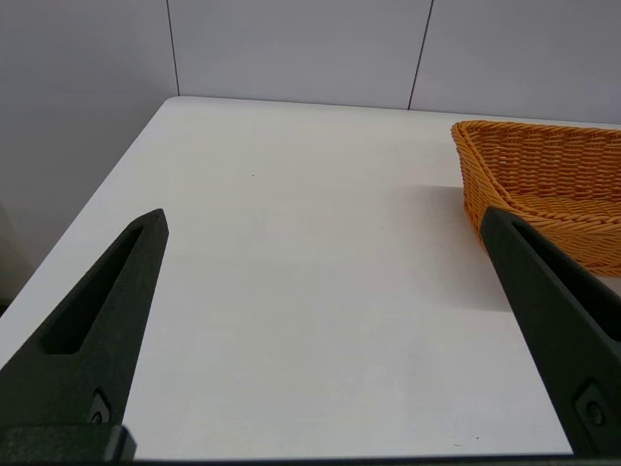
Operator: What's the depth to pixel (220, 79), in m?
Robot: 0.699 meters.
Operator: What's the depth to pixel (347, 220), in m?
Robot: 0.468 meters.
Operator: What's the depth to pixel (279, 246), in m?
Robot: 0.422 meters.
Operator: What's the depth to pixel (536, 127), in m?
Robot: 0.484 meters.
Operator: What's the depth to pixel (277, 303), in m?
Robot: 0.363 meters.
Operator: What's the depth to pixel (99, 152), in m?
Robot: 0.792 meters.
